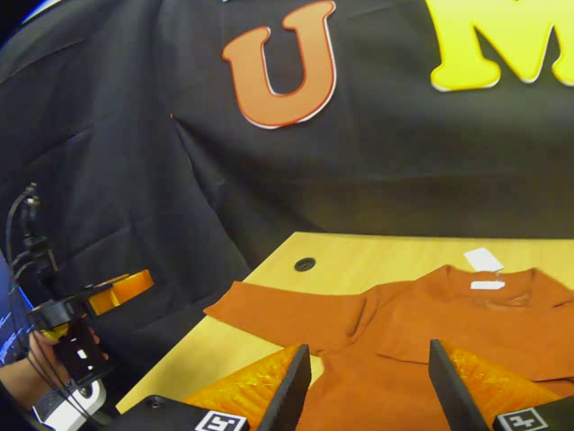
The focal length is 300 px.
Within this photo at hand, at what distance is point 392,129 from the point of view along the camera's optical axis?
0.494 meters

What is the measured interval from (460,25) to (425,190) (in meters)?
0.374

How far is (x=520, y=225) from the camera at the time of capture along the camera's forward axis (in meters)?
0.438

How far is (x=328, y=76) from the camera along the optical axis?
0.518 meters

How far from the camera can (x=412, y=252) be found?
1.886 feet

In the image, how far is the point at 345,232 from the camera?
2.469ft

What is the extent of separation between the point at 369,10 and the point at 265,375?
608 mm

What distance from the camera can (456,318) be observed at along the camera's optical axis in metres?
0.351

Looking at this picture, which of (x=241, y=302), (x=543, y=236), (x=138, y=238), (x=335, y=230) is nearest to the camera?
(x=543, y=236)

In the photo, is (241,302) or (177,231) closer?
(241,302)

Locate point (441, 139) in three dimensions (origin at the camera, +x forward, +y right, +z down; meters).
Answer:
(0.444, 0.266, -0.159)

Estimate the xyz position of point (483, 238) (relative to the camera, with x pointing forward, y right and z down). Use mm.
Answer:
(514, 418, 55)

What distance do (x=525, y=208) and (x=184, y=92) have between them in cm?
98.7

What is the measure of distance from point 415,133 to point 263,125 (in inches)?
14.49

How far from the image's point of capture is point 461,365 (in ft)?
0.308

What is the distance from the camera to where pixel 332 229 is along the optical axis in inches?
30.44

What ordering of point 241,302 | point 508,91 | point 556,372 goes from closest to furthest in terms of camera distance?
point 556,372
point 508,91
point 241,302

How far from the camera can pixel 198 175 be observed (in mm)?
946

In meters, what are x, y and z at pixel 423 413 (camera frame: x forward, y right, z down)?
(0.239, 0.141, 0.270)

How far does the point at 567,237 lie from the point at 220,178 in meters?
0.957

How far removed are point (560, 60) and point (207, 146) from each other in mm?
906

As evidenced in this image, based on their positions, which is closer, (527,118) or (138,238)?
(527,118)

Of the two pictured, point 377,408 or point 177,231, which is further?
point 177,231
